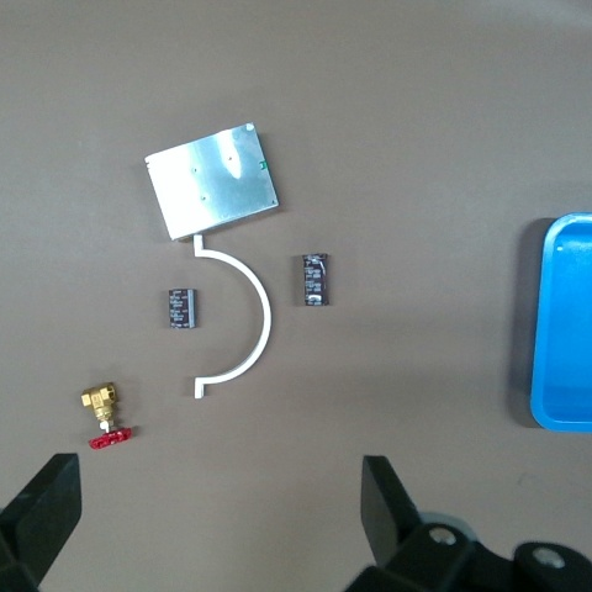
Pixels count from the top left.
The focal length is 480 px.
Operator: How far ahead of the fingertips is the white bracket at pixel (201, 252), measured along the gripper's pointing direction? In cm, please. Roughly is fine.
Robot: 41cm
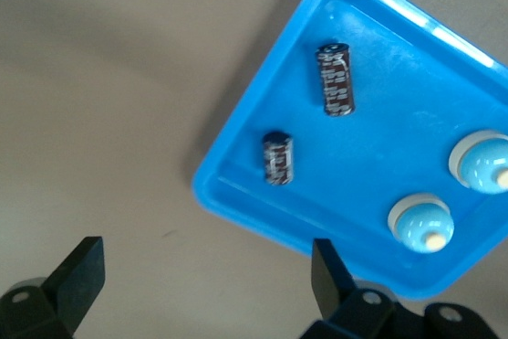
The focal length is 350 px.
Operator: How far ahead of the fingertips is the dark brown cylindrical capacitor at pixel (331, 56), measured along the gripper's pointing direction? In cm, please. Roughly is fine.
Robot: 15cm
